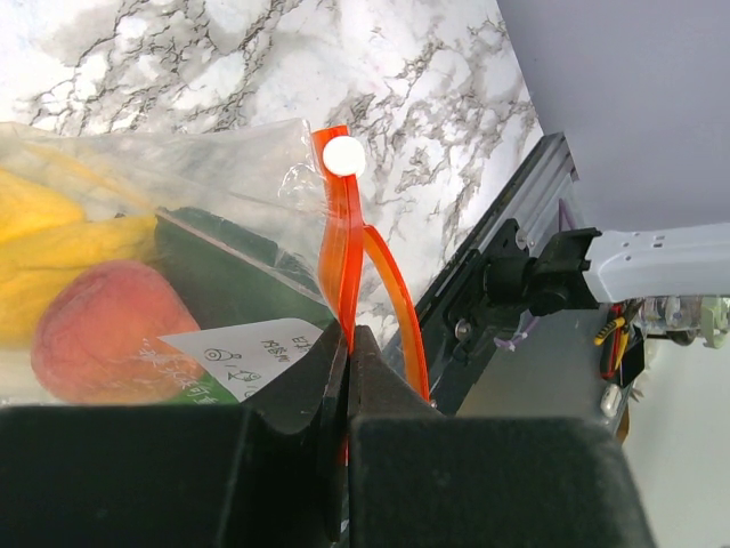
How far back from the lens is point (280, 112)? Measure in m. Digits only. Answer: 0.383
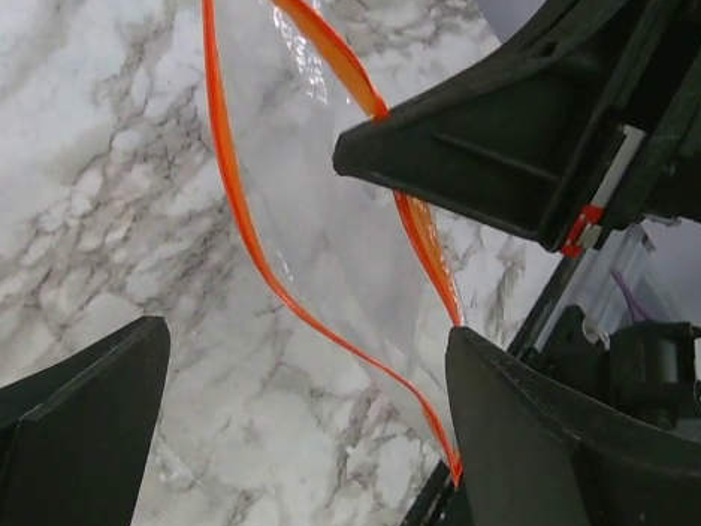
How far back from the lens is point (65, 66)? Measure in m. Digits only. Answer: 0.373
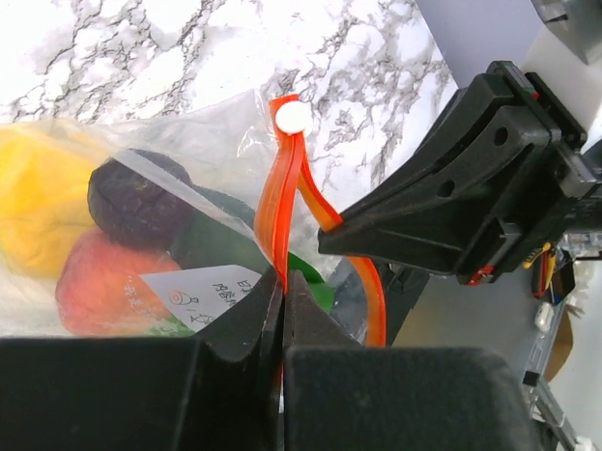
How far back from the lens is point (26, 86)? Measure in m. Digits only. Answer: 0.294
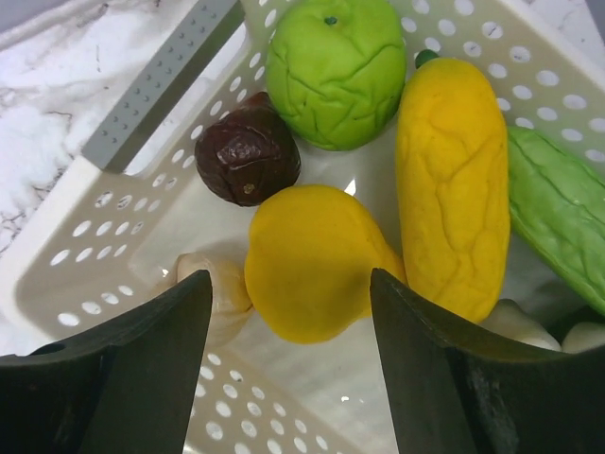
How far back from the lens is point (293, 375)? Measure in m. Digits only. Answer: 0.220
